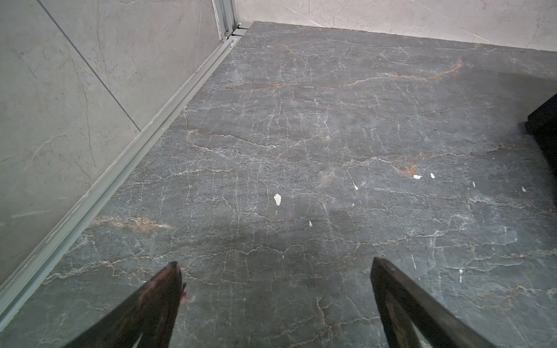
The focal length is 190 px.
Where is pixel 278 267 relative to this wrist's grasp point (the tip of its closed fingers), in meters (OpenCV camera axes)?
(0.001, 0.020, 0.050)

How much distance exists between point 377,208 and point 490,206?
93 millimetres

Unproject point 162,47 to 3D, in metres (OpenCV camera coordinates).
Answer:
(-0.177, -0.167, 0.296)

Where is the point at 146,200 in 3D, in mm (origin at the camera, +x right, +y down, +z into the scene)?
(-120, 30, 178)

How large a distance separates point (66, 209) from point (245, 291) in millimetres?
233

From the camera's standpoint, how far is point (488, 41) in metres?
0.324

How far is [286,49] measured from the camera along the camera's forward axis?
31.4 cm

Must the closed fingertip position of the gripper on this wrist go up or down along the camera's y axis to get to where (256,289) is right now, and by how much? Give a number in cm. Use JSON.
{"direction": "down", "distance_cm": 3.1}

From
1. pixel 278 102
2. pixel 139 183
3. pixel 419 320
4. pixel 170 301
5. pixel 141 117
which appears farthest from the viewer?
pixel 141 117

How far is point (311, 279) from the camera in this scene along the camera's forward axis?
13.9 centimetres

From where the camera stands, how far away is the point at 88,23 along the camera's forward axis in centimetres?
20.5

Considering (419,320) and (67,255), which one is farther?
(67,255)

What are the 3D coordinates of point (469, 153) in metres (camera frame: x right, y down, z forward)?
(0.190, -0.011, 0.193)

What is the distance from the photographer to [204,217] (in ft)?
0.547

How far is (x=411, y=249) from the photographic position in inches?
5.79

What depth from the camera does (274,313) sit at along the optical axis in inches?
5.08

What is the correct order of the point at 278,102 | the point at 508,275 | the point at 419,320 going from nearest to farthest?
the point at 419,320
the point at 508,275
the point at 278,102

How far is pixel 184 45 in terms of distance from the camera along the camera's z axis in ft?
1.105

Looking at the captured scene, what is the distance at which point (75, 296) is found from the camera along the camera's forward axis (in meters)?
0.139

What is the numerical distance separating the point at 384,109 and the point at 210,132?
0.673 feet

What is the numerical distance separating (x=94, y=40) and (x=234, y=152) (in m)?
0.195

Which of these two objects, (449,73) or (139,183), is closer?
(139,183)

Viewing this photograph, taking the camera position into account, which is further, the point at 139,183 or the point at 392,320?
the point at 139,183

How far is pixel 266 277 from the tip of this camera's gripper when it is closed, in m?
0.053

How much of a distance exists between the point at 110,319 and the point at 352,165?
18.5 centimetres

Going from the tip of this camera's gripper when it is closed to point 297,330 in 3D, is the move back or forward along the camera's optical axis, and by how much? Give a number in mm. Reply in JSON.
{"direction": "forward", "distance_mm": 30}

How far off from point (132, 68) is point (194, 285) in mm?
271
